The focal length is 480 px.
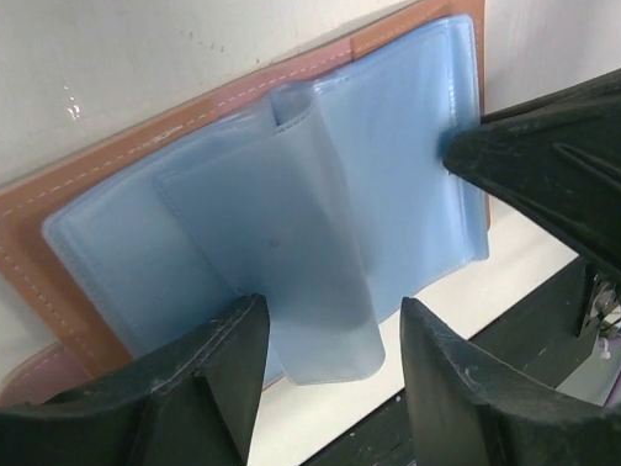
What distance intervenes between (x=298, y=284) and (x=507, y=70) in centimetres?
11.6

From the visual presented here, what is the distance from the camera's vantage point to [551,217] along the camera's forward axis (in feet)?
0.504

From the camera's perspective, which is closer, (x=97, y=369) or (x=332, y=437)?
(x=97, y=369)

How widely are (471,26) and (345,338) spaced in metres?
0.111

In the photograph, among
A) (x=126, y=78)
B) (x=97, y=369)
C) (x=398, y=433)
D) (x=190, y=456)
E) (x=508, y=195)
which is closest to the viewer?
(x=190, y=456)

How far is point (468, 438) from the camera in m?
0.059

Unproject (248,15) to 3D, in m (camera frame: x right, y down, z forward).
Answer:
(-0.015, -0.053, 0.120)

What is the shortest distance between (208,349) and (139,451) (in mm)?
35

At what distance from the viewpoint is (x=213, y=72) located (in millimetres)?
121

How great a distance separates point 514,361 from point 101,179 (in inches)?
11.04

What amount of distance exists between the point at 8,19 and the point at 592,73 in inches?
9.00

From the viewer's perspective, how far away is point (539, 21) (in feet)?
0.598

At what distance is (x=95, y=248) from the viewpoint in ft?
0.395

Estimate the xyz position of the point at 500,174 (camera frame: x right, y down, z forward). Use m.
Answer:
(0.065, -0.020, 0.160)

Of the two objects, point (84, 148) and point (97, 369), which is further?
point (97, 369)

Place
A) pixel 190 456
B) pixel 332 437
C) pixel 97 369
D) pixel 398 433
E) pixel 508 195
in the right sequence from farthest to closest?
pixel 398 433, pixel 332 437, pixel 508 195, pixel 97 369, pixel 190 456

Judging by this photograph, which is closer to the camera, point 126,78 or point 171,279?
point 126,78

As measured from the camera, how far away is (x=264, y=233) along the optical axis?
0.142 m

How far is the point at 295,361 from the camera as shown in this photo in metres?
0.171

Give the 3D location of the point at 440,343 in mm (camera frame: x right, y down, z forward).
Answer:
(27, 23, 98)

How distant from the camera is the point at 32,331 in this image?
0.121m

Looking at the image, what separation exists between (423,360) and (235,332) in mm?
44

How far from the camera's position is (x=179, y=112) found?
11.8 centimetres
